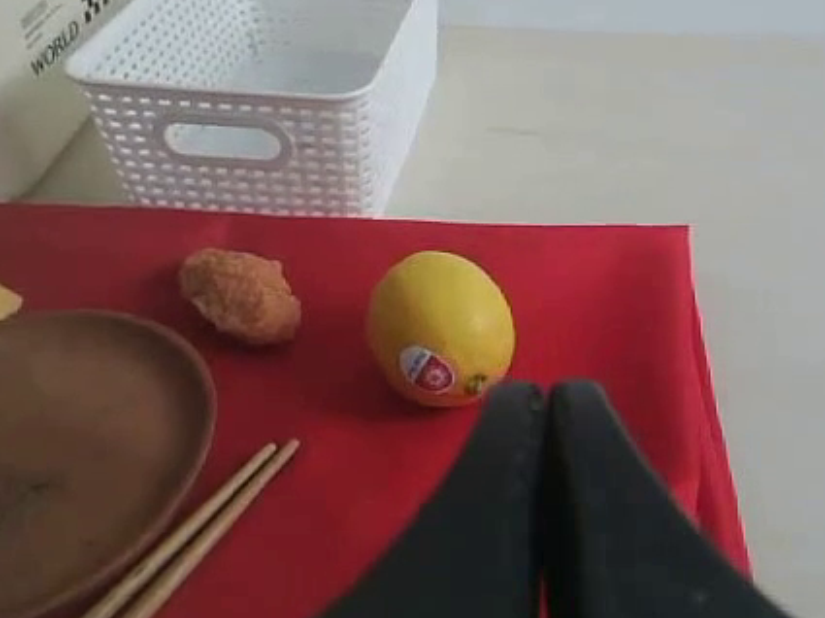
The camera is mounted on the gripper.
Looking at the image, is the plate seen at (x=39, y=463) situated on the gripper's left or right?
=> left
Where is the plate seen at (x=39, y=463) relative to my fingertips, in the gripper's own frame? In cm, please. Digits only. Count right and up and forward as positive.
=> (-18.4, -14.8, 20.1)
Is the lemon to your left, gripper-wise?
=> Yep.
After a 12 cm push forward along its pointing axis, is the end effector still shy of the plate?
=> Yep.
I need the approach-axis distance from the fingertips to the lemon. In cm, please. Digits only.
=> 22.2
